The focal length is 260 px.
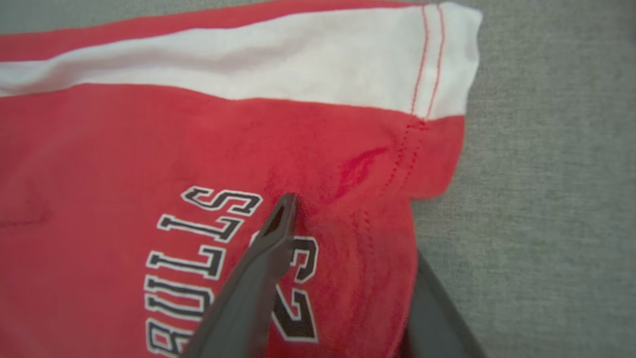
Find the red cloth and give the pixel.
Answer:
(143, 137)

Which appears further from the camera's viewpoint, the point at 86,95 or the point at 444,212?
the point at 86,95

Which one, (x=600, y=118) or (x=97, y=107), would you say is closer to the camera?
(x=600, y=118)

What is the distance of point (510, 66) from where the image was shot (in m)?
0.10

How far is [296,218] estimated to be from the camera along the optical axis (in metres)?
0.10

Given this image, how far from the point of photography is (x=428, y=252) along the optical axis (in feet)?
0.31

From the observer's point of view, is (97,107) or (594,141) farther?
(97,107)

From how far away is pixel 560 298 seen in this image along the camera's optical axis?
8.4 centimetres

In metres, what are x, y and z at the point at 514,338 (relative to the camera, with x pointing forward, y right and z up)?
(0.086, 0.067, -0.054)

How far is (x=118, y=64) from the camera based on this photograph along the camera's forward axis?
0.434ft

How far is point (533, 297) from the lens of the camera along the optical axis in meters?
0.09

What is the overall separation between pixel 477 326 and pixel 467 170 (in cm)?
5.5

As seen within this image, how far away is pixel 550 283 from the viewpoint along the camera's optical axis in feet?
0.28

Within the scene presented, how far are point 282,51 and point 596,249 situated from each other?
13.9 centimetres

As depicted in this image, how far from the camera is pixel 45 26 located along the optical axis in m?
0.17

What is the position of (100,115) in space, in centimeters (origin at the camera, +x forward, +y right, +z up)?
(13.0, -11.0, 3.2)

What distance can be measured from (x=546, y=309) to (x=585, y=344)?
0.65 inches

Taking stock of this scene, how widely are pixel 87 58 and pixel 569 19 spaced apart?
0.736 feet
